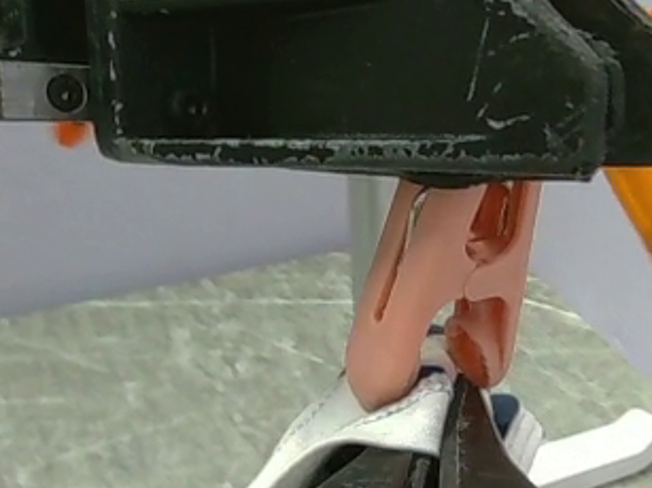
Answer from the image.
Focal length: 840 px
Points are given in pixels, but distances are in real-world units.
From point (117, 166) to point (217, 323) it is 5.9 inches.
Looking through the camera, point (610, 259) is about 24.4 inches away.
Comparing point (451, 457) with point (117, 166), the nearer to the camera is point (451, 457).
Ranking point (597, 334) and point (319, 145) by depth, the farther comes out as point (597, 334).
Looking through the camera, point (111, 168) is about 28.1 inches away.
